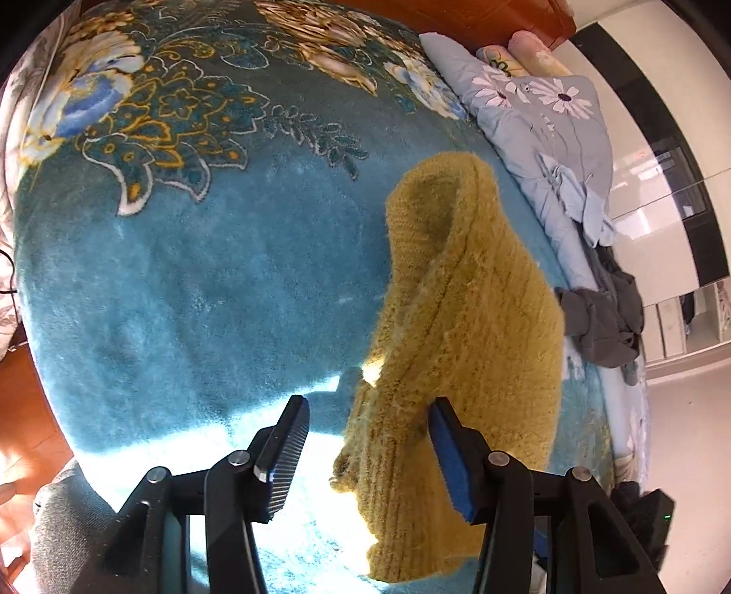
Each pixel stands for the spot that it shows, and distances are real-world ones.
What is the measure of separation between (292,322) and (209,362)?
5.2cm

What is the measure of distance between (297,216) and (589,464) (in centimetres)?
61.0

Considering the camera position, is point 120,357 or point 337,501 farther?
point 337,501

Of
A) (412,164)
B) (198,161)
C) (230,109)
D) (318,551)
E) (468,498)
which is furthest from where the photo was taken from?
(412,164)

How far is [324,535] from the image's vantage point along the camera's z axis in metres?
0.125

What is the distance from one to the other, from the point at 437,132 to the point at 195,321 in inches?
15.24

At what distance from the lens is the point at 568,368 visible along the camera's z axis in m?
0.375

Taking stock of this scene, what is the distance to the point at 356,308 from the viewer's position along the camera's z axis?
0.613ft

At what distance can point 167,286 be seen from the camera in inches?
4.89

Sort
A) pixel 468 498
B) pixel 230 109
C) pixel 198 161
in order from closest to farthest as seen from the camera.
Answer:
pixel 468 498 → pixel 198 161 → pixel 230 109

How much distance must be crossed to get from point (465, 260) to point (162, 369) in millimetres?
156

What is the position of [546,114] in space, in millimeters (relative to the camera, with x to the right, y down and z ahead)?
(543, -575, 636)

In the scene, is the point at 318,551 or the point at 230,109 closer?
the point at 318,551

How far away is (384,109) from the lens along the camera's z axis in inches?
12.01

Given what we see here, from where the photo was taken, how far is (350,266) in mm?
195

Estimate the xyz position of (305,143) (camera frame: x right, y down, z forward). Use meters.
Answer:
(-0.048, -0.125, 0.210)

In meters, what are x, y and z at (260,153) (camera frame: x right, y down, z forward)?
(-0.074, -0.105, 0.183)

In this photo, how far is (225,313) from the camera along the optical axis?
139mm

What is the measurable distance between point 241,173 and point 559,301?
480 millimetres

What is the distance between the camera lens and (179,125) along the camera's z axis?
0.149 metres

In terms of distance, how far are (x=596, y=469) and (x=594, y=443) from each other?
7.1 centimetres

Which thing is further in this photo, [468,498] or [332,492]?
[332,492]

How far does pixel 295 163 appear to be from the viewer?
198mm
